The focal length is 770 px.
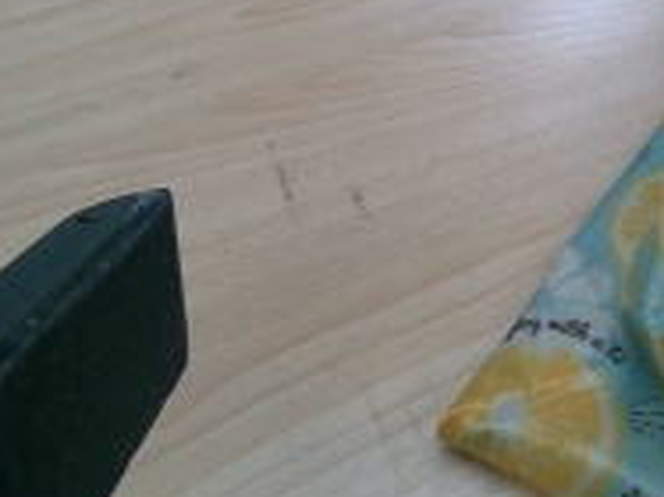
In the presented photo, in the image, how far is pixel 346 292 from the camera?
0.234 m

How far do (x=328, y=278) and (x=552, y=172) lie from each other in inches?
3.23

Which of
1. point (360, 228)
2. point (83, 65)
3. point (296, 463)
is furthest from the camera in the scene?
point (83, 65)

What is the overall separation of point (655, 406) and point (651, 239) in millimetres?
41

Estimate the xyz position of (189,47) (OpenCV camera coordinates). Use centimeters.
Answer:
(-5.7, -8.2, 31.8)

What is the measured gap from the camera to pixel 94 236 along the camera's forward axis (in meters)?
0.086

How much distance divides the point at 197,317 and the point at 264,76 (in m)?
0.108

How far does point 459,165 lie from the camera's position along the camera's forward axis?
0.257 metres

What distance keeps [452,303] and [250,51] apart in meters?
0.145

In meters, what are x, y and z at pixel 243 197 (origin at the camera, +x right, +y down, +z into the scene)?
(-0.029, -0.018, 0.264)

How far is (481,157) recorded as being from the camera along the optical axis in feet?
0.846

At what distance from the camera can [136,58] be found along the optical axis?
1.046 feet

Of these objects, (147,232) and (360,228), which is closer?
(147,232)

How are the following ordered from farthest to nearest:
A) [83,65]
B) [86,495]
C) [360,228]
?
[83,65] → [360,228] → [86,495]

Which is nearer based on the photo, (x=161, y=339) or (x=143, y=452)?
(x=161, y=339)

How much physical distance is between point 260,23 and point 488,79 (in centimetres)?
10.2

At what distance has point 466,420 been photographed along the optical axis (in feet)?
0.624

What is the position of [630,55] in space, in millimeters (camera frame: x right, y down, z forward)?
(114, -74, 277)

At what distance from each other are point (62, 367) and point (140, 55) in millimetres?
267

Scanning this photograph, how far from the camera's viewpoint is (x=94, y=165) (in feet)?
0.932

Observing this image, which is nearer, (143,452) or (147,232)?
(147,232)

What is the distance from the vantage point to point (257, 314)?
235 mm

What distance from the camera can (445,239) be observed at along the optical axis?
0.787 ft
